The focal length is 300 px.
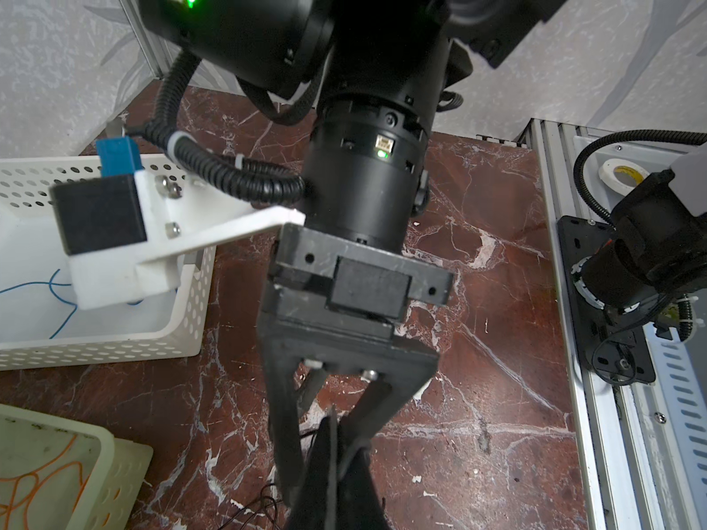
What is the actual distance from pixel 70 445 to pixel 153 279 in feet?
0.90

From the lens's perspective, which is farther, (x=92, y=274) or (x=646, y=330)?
(x=646, y=330)

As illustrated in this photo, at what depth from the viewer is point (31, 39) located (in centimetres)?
38.9

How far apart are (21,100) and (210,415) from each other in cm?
49.3

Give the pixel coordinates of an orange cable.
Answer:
(7, 491)

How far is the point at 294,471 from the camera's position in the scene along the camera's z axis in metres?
0.11

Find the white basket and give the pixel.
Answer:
(192, 284)

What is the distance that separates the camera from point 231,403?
290mm

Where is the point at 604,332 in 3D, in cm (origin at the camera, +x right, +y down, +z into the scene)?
(27.4, 6.9, 34.1)

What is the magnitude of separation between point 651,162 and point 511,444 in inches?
19.68

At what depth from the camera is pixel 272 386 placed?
0.332ft

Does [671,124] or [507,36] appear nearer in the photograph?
[507,36]

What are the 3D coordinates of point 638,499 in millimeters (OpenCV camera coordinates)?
(256, 198, 282)

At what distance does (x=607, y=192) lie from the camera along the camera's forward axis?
0.47 meters

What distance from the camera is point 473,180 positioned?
46.8cm

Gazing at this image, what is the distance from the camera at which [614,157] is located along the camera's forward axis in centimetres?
50.1

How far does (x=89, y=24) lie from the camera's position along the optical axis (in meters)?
0.46

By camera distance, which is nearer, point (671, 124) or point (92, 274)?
point (92, 274)

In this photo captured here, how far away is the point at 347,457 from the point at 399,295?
1.93 inches
